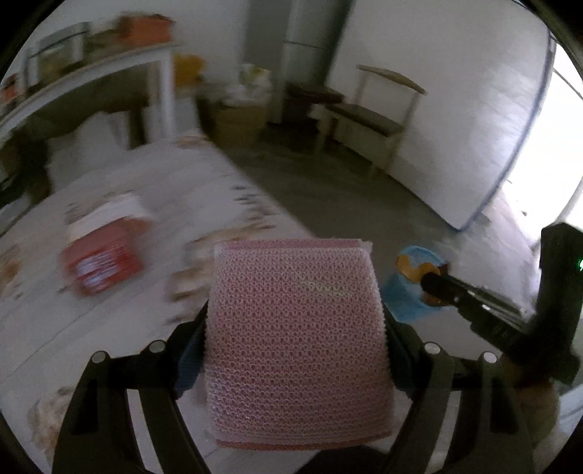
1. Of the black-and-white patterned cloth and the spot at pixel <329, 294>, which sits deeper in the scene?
This image doesn't seem to have a black-and-white patterned cloth in it.
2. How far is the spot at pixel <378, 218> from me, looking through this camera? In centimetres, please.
109.5 cm.
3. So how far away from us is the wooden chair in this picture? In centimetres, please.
110.3 cm.
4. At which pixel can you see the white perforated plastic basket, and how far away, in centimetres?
I'd need a view that shows the white perforated plastic basket, and this one doesn't.
